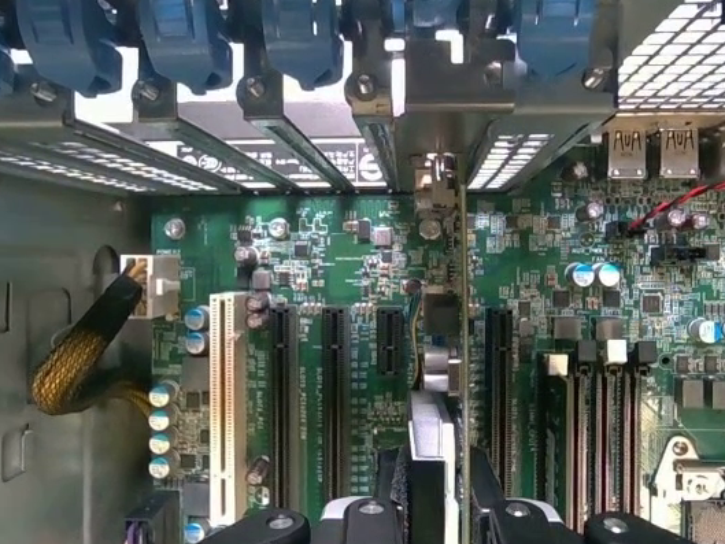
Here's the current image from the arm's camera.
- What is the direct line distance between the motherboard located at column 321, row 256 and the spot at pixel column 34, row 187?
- The straight-line distance between the motherboard located at column 321, row 256 and the spot at pixel column 34, row 187 is 9.7 cm.
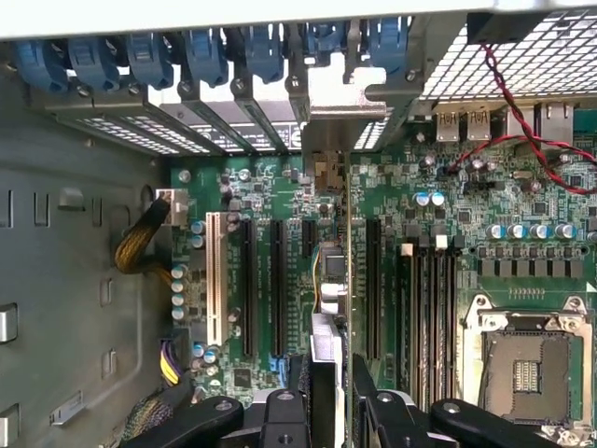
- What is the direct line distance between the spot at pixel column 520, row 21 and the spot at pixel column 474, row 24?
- The straight-line distance between the spot at pixel column 520, row 21 and the spot at pixel column 474, row 24 is 1.3 cm.
